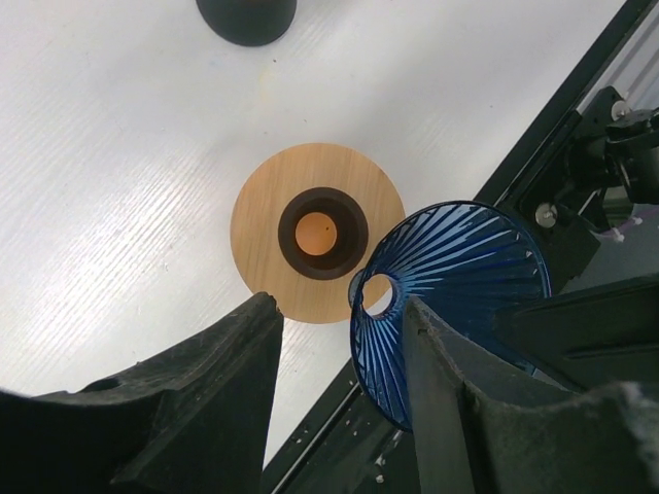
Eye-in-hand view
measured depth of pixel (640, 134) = 387 millimeters.
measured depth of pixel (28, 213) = 380 millimeters.
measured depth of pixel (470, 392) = 69 millimeters.
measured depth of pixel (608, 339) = 162 millimeters.
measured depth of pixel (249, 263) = 285 millimeters.
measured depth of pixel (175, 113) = 405 millimeters.
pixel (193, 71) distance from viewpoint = 407 millimeters.
